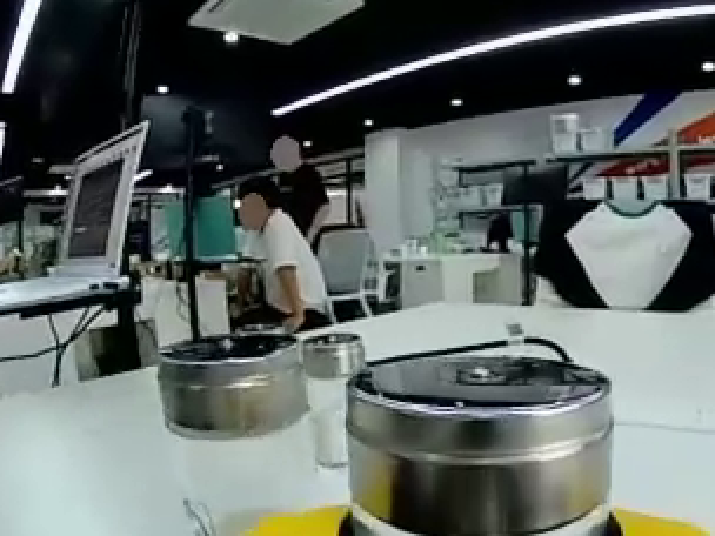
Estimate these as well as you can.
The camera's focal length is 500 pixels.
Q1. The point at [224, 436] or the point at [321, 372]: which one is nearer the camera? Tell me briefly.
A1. The point at [224, 436].

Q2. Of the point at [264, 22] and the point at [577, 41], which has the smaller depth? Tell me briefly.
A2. Closer: the point at [264, 22]

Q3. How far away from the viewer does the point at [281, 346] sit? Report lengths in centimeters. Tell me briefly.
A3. Approximately 16.9 cm.

